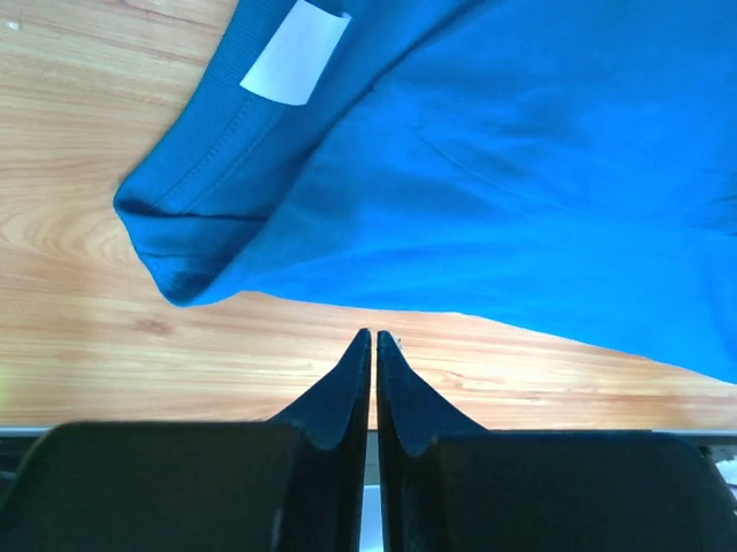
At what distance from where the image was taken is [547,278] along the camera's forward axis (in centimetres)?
19.9

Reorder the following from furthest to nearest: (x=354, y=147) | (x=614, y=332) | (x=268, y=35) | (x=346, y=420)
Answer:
(x=614, y=332), (x=354, y=147), (x=268, y=35), (x=346, y=420)

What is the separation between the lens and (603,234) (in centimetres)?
17.9

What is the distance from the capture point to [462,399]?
1.029 feet

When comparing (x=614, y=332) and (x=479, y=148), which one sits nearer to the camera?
(x=479, y=148)

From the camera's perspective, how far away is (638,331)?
0.25m

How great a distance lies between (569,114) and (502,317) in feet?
0.35

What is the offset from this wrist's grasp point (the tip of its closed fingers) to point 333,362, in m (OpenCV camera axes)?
(-0.023, 0.026, 0.102)

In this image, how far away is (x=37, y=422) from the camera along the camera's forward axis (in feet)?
0.86

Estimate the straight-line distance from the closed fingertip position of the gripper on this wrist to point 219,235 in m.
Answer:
0.07

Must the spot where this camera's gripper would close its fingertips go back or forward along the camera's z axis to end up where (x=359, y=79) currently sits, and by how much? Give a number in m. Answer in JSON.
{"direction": "back", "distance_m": 0.027}

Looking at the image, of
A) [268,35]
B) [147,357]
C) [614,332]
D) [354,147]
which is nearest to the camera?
[268,35]

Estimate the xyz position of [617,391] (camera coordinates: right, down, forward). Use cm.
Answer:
(18.5, 8.6, 34.2)

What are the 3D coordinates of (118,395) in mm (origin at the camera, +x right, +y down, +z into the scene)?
(-144, 65, 249)

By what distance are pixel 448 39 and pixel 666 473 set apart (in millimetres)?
114

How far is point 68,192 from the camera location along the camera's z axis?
0.14 metres

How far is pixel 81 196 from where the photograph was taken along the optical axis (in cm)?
14.5

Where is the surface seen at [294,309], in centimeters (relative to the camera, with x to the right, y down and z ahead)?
(-3.8, 1.4, 20.8)

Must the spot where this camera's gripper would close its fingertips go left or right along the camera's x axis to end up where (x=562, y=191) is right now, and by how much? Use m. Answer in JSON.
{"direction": "right", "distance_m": 0.066}

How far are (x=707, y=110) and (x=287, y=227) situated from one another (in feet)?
0.46

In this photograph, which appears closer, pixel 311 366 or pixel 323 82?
pixel 323 82

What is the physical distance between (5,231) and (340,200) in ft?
0.38

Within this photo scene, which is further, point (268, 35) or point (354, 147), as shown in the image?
point (354, 147)

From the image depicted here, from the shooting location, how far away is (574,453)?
3.2 centimetres

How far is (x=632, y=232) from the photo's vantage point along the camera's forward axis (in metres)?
0.18

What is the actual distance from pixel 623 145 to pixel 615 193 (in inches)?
0.81

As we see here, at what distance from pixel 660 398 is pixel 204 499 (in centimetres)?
42.4
